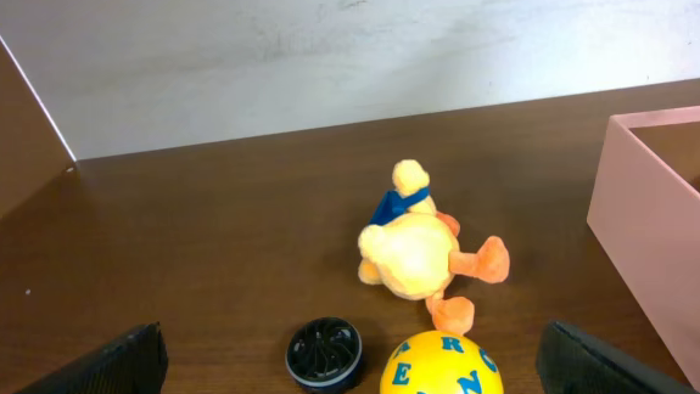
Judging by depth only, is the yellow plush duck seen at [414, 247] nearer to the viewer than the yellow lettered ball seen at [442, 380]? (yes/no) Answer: No
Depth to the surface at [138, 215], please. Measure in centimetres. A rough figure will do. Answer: 50 centimeters
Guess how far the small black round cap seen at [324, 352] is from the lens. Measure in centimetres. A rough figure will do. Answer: 26 centimeters
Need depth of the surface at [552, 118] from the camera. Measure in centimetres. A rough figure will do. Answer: 53 centimeters
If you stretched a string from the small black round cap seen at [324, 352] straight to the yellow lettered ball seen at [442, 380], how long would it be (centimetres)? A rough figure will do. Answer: 9 centimeters
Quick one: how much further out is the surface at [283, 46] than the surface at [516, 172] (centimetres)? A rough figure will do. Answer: 13 centimeters
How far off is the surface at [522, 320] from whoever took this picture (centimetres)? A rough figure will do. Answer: 28 centimeters
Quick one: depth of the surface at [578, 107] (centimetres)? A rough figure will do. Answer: 55 centimeters
